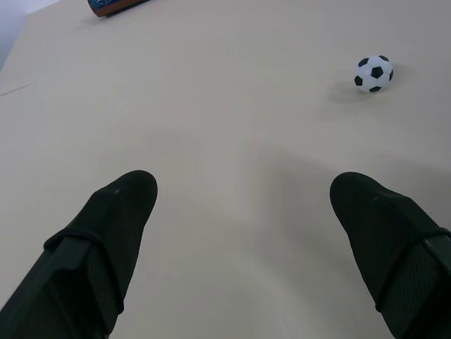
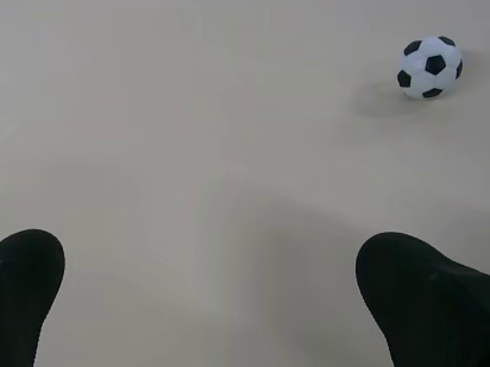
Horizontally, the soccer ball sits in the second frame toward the right.
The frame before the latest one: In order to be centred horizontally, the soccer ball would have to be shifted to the left.
